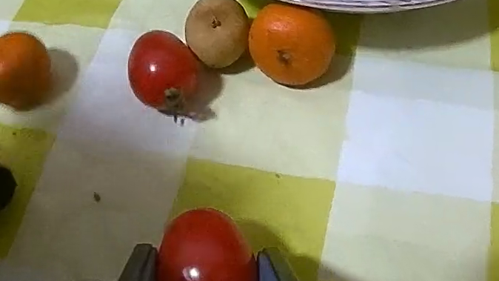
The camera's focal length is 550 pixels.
If you ran a tape measure from the lens to each object, which of the red tomato seen at <205, 257> or the tan fruit seen at <218, 23> would give the smaller reading?
Answer:
the red tomato
A robot reported the red tomato seen at <205, 257> as the less distant object compared with the tan fruit seen at <218, 23>. Was that report accurate?
Answer:
yes
If the photo were a map with north at the top, would the red tomato seen at <205, 257> be north of the tan fruit seen at <218, 23>?
Answer:
no
